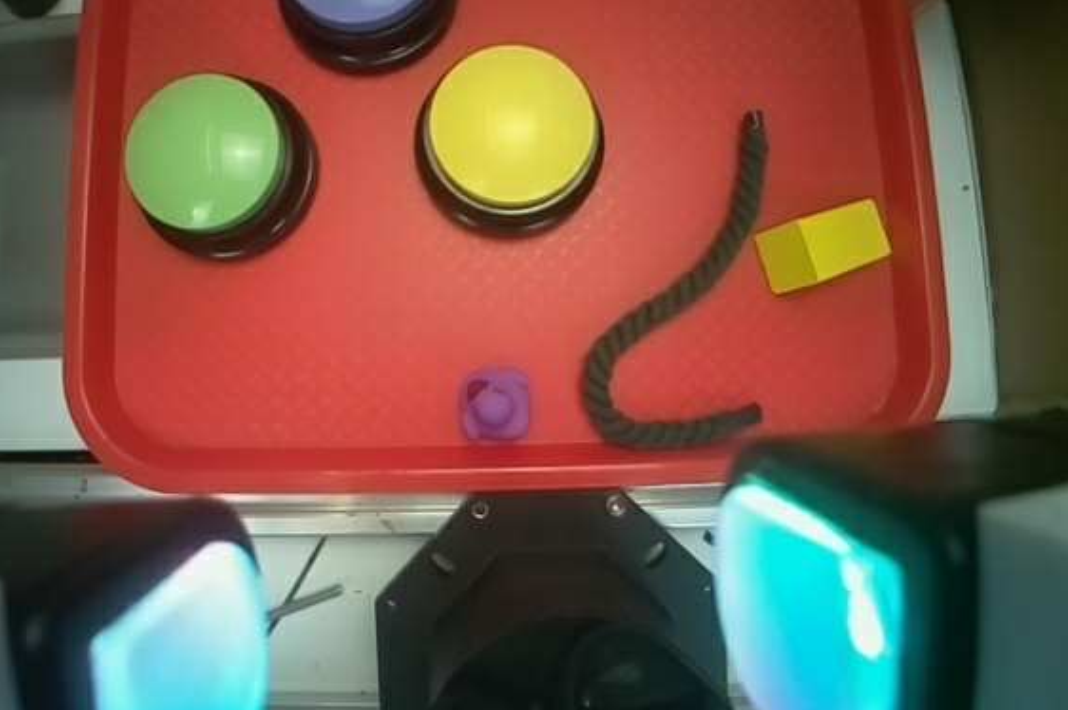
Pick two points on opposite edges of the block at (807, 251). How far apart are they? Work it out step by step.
Physical size ≈ 6.5 cm
Edge pixels: (763, 266), (884, 226)
Apparent size = √((884 − 763)² + (266 − 226)²) = 127 px
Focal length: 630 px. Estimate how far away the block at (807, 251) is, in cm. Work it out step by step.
Depth = focal length × physical size / apparent size = 630 × 6.5 / 127 = 32.2 cm
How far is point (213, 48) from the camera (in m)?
0.311
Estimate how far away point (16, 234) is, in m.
0.311
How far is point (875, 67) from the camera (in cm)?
31.6
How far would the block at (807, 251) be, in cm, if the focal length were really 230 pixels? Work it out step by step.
Depth = focal length × physical size / apparent size = 230 × 6.5 / 127 = 11.8 cm
